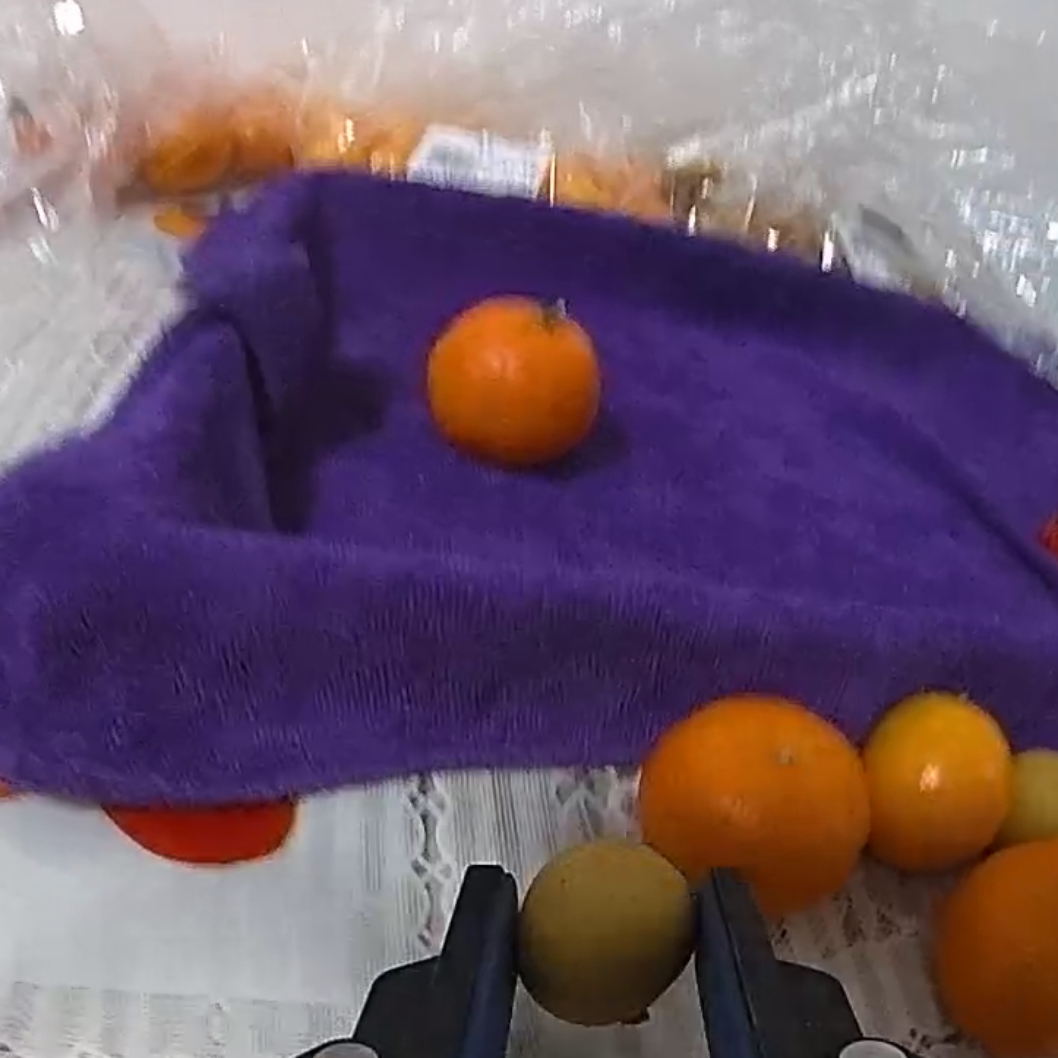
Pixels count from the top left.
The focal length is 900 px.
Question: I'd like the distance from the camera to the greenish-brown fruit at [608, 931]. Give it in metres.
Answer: approx. 0.11 metres

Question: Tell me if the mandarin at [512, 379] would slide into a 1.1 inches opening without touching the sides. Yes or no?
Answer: no

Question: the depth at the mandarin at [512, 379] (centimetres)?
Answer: approx. 20 centimetres

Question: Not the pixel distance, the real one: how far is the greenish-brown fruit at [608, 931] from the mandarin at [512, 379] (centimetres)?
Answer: approx. 14 centimetres

